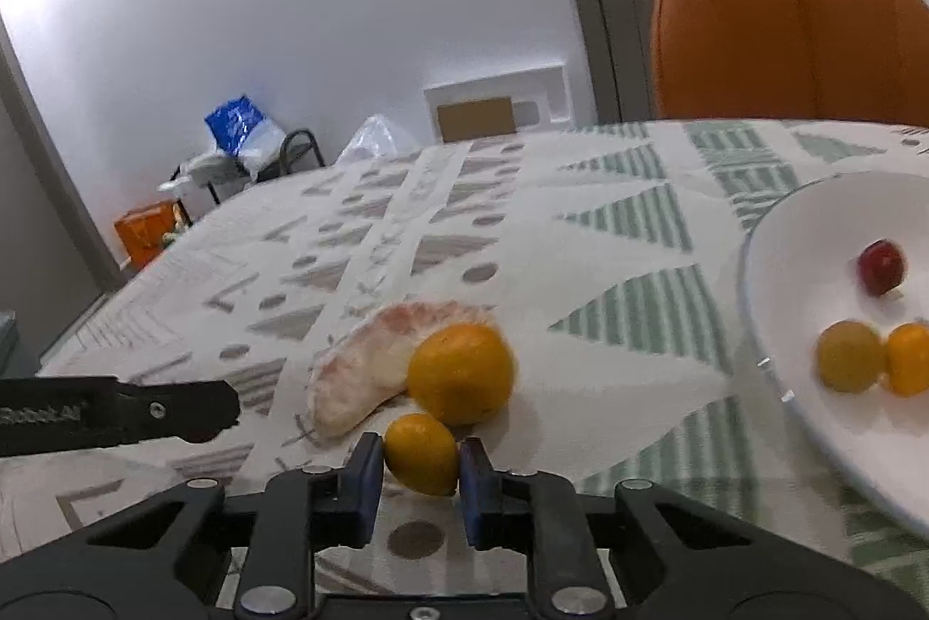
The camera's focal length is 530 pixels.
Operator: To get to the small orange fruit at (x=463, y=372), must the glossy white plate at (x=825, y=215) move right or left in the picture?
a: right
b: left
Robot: b: left
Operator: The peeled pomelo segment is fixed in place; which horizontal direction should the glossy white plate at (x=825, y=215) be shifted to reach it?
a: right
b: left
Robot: b: left
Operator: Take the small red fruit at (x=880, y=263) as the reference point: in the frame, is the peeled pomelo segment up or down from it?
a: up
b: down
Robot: b: down
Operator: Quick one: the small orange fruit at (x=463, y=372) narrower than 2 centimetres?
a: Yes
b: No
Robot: b: No
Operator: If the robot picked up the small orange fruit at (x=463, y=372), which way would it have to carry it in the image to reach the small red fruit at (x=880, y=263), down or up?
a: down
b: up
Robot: b: up
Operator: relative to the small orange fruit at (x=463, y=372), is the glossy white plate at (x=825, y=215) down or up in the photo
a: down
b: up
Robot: b: up
